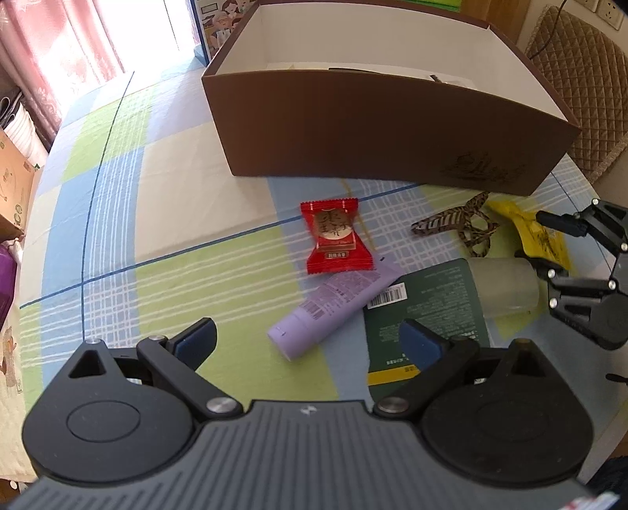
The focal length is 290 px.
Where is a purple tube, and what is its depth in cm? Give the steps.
Position in the image: (347, 291)
Endpoints: (320, 285), (347, 318)
Size in the image = √((347 − 320)² + (318 − 285)²) = 43 px
Actual size ≈ 3.1 cm
Depth = focal length × actual size ÷ size in the image = 290 × 3.1 ÷ 43 = 20.9 cm
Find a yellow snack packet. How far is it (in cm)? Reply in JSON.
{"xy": [539, 241], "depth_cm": 21.9}
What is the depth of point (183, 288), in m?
0.238
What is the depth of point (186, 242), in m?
0.257
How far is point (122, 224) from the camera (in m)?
0.269
